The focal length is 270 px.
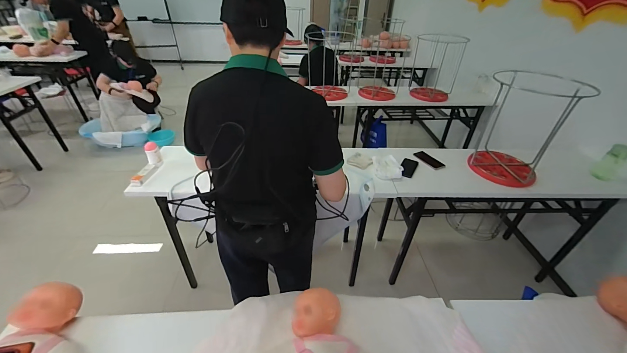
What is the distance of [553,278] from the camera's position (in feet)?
6.290

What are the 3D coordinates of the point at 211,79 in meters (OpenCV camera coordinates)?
(-0.277, -0.264, 0.732)

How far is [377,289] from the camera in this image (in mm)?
1708

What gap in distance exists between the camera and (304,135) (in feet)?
2.641

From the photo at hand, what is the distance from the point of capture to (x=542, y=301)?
2.738 feet

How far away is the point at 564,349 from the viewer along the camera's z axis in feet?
2.324

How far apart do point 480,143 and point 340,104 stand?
115.2 cm

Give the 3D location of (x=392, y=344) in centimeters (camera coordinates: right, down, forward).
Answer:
(20.5, 43.5, 70.1)

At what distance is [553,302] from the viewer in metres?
0.831

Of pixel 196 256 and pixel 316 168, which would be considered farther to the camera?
pixel 196 256

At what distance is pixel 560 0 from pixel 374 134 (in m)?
1.573

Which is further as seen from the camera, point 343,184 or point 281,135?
point 343,184

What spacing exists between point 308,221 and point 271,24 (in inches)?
24.26

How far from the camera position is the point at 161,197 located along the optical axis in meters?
1.243

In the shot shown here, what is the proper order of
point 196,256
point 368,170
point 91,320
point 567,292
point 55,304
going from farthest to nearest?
1. point 567,292
2. point 196,256
3. point 368,170
4. point 91,320
5. point 55,304

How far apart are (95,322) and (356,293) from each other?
4.486ft

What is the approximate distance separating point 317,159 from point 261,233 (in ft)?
0.939

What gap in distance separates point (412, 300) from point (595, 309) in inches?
21.70

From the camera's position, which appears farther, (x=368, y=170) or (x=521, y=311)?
(x=368, y=170)

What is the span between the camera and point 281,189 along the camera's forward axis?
0.797 m

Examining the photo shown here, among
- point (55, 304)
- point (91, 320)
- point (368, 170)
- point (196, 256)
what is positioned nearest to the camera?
point (55, 304)

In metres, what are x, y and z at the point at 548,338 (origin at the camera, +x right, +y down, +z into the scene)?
(0.635, 0.437, 0.729)

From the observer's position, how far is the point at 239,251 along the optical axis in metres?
0.957
